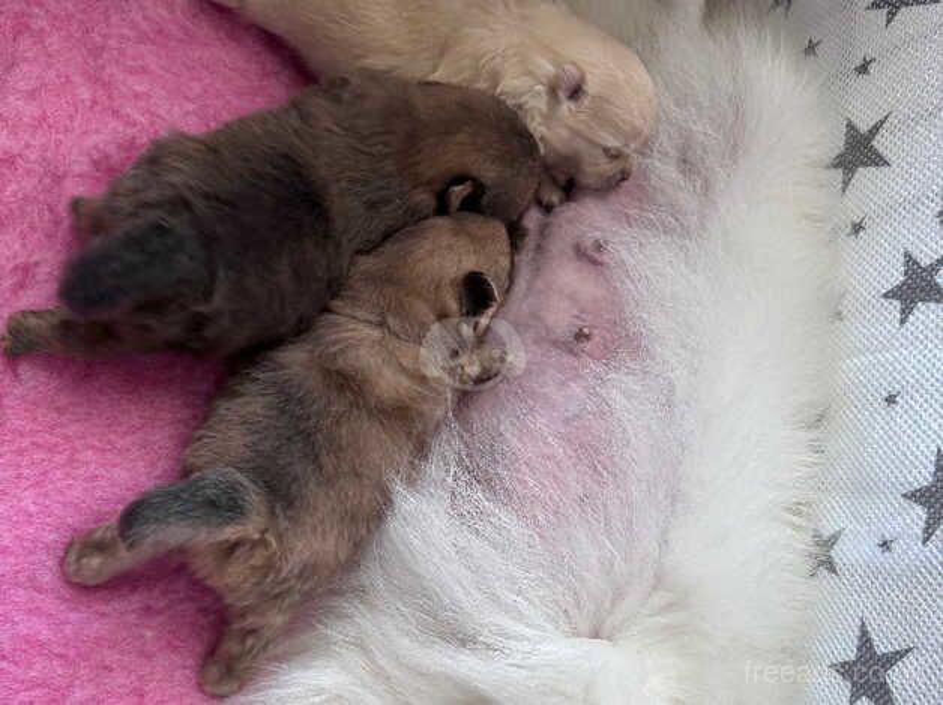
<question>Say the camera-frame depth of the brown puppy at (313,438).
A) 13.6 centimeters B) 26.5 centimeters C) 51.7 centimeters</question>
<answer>C) 51.7 centimeters</answer>
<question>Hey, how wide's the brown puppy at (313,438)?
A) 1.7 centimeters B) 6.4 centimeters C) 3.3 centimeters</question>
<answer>B) 6.4 centimeters</answer>
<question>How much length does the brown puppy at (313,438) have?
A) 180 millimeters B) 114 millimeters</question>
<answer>A) 180 millimeters</answer>
